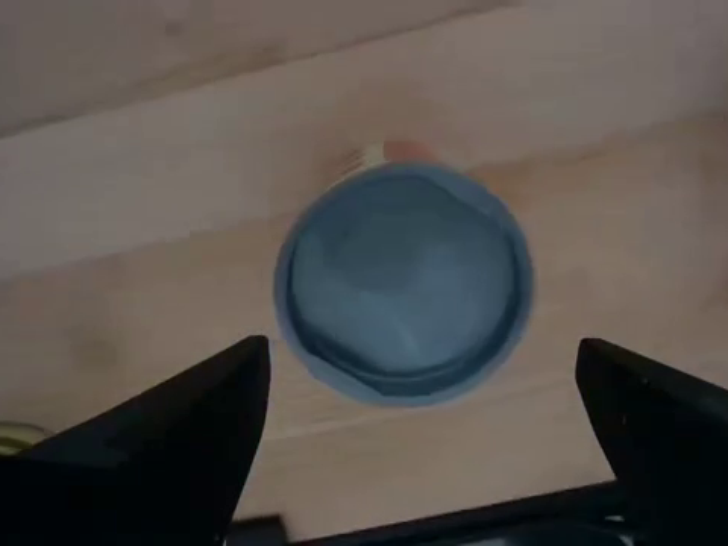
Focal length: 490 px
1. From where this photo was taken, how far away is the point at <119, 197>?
approx. 183 millimetres
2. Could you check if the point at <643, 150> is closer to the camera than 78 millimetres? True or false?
false
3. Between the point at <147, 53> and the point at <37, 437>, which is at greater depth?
the point at <37, 437>
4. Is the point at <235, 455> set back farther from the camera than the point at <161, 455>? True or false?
true
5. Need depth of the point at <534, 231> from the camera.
approx. 183 millimetres
